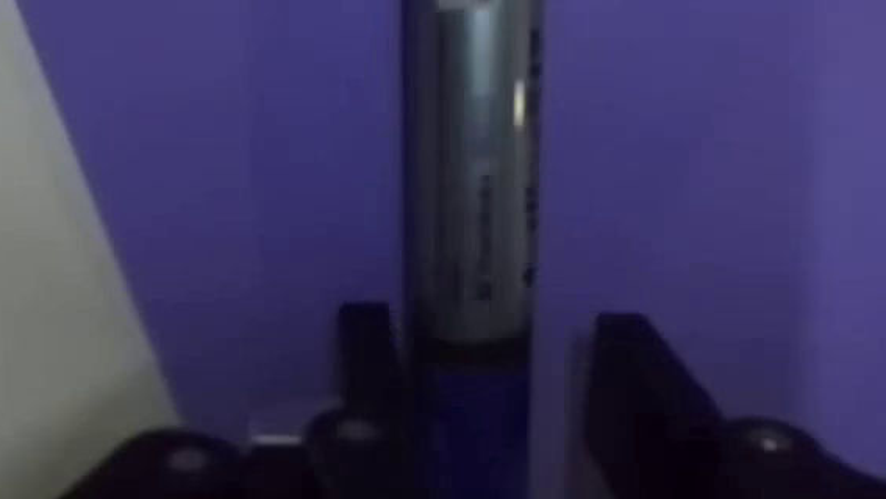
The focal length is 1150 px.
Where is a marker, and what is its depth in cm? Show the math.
Pixel: (486, 177)
Edges: (407, 119), (538, 123)
Size in pixels = √((538 − 407)² + (123 − 119)²) = 131 px
Physical size ≈ 1.9 cm
Distance = focal length × physical size / size in pixels = 1150 × 1.9 / 131 = 16.7 cm
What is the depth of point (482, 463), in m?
0.174
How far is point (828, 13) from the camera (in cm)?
18.5
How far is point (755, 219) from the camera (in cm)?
18.9
